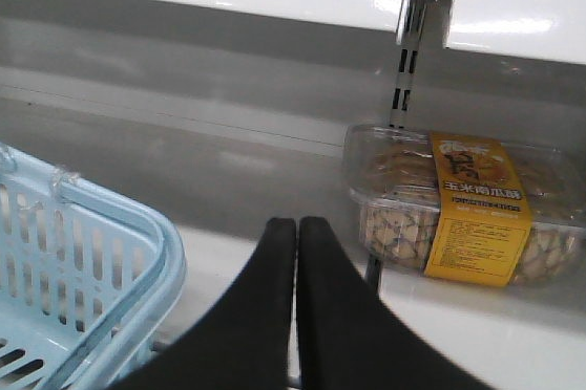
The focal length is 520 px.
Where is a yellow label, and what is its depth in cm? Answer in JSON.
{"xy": [484, 218], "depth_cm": 43.5}
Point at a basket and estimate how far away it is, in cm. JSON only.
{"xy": [74, 268], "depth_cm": 39.0}
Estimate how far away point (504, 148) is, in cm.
54.1
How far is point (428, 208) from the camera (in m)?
0.443
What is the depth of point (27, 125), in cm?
73.1
